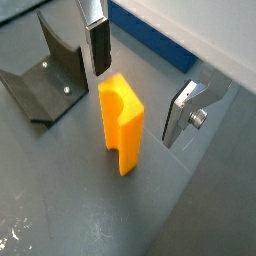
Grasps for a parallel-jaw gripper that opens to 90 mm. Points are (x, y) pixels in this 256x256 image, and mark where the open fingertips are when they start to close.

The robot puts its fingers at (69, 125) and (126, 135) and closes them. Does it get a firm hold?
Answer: No

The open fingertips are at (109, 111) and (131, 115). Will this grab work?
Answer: No

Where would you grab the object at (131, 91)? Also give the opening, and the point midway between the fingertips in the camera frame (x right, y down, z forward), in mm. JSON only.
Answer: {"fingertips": [[99, 131], [146, 105]], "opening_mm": 62, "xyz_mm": [-1, -9, 186]}

